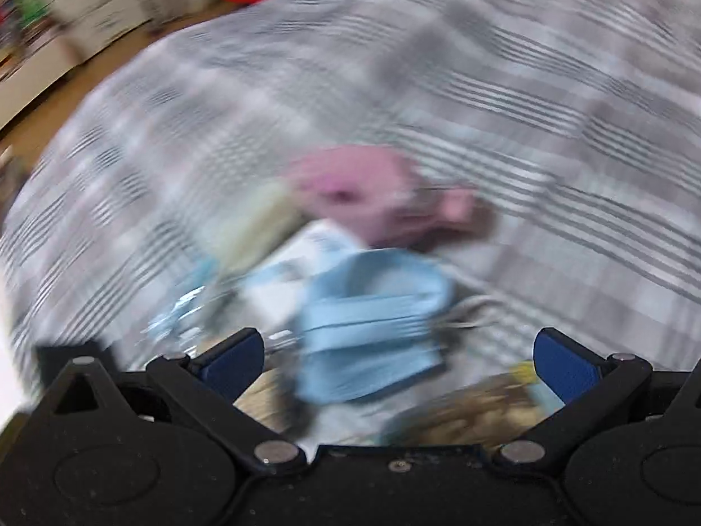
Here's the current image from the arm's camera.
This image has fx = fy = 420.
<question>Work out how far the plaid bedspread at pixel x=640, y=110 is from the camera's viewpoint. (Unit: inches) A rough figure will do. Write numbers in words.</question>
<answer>Thirteen inches.</answer>
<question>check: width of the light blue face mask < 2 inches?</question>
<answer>No.</answer>
